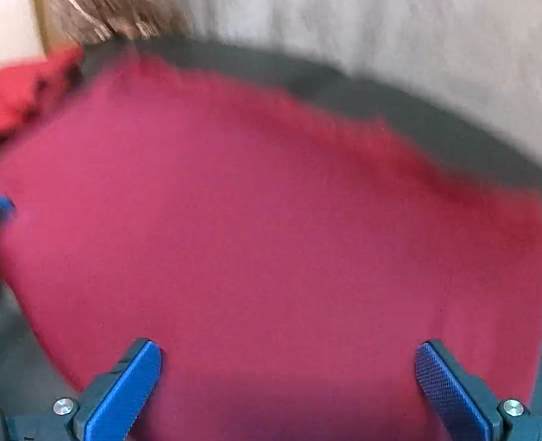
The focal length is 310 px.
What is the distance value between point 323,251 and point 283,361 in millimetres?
70

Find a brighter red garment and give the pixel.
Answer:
[13, 99]

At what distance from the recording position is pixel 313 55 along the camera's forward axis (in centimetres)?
43.9

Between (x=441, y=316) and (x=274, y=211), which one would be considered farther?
(x=274, y=211)

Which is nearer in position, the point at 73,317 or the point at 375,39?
the point at 73,317

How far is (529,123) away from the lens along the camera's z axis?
1.042ft

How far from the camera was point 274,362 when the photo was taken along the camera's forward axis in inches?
5.30

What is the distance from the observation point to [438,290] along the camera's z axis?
6.29 inches

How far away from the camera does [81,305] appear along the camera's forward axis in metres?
0.158

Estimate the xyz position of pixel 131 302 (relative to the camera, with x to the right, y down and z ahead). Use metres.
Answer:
(-0.081, 0.045, 0.159)

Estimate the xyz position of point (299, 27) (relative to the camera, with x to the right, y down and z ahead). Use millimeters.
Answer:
(40, -305, 414)

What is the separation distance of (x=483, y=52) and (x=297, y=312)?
0.417 m

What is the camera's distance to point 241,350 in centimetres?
14.0

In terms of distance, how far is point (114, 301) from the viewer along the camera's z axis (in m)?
0.160

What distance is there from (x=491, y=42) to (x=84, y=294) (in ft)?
1.682

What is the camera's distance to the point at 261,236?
18.7 cm

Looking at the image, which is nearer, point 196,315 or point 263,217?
point 196,315

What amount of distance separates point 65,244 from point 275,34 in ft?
1.430
